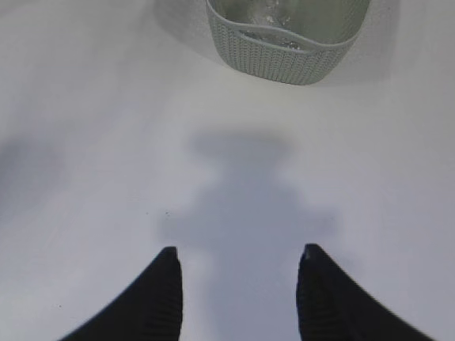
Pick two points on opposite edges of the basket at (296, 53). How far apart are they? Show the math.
Physical size ≈ 13.7 cm
Edges: (214, 42), (352, 42)
Apparent size = 352 - 214 = 138 px
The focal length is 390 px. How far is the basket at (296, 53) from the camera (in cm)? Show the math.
Depth = focal length * physical size / apparent size = 390 * 13.7 / 138 = 38.7 cm
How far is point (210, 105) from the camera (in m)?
0.42
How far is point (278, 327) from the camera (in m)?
0.35
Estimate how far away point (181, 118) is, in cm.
41.0
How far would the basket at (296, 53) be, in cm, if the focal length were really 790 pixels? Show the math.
Depth = focal length * physical size / apparent size = 790 * 13.7 / 138 = 78.4 cm
